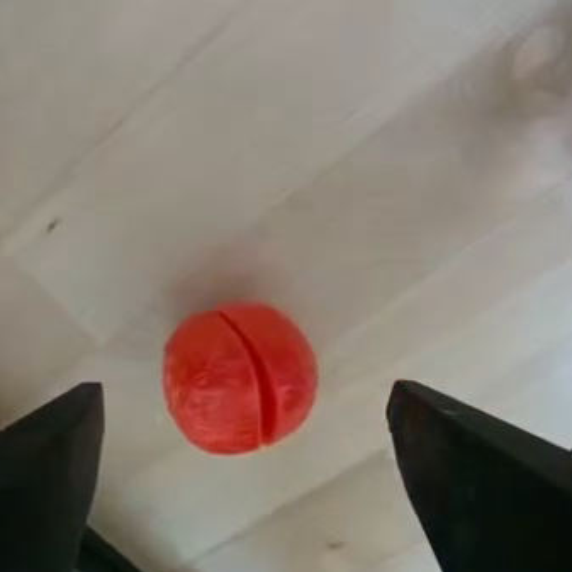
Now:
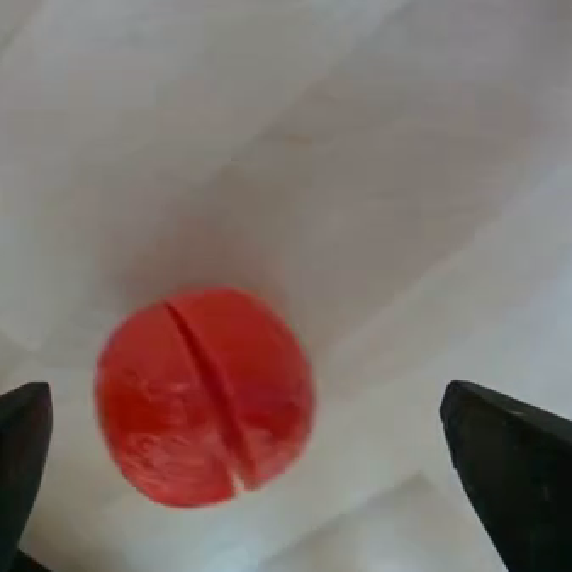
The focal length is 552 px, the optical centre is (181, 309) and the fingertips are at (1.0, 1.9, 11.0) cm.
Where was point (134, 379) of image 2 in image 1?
[199, 358]
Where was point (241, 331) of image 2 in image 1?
[271, 333]
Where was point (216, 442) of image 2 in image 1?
[253, 404]
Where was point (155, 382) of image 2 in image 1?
[213, 361]
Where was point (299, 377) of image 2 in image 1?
[307, 366]
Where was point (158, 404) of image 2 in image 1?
[215, 377]
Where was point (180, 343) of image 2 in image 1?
[231, 337]
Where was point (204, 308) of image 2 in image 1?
[244, 315]
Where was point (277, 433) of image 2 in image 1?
[290, 403]
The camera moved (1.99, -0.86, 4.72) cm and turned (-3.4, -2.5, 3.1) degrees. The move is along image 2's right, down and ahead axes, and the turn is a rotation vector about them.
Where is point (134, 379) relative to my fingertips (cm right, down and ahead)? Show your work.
Same point in image 1: (199, 358)
Lens distortion: small
Corrected for the turn = (199, 358) rotated by (3.4, 2.5, -3.1) degrees = (225, 324)
Disparity in x = 225 - 134 = 91 px
Pixels from centre = 225 - 181 = 44 px
Depth = (focal length * move right - pixels from centre * move ahead) / disparity = (552 * 1.99 - 44 * 4.72) / 91 = (1098.48 - 207.68) / 91 = 890.8 / 91 = 9.8 cm
Right of the camera = (x - centre x) * depth / focal length = (134 - 181) * 9.8 / 552 = -0.8 cm
Down from the camera = (y - centre y) * depth / focal length = (379 - 309) * 9.8 / 552 = 1.2 cm
From the fingertips = (right, down, depth) - fingertips = (-0.8, 1.2, 9.8) - (1.0, 1.9, 11.0) = (-1.8, -0.7, -1.2) cm
Would closing now pinch that exact spot? maybe
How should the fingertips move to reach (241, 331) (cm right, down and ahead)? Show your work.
Same point in image 1: (271, 333)
Lens distortion: small
Corrected for the turn = (271, 333) rotated by (3.4, 2.5, -3.1) degrees = (296, 295)
Disparity in x = 296 - 241 = 55 px
Pixels from centre = 296 - 181 = 115 px
Depth = (focal length * move right - pixels from centre * move ahead) / disparity = (552 * 1.99 - 115 * 4.72) / 55 = (1098.48 - 542.8) / 55 = 555.68 / 55 = 10.1 cm
Right of the camera = (x - centre x) * depth / focal length = (241 - 181) * 10.1 / 552 = 1.1 cm
Down from the camera = (y - centre y) * depth / focal length = (331 - 309) * 10.1 / 552 = 0.4 cm
From the fingertips = (right, down, depth) - fingertips = (1.1, 0.4, 10.1) - (1.0, 1.9, 11.0) = (0.1, -1.5, -0.9) cm
Would closing now pinch that exact spot? maybe
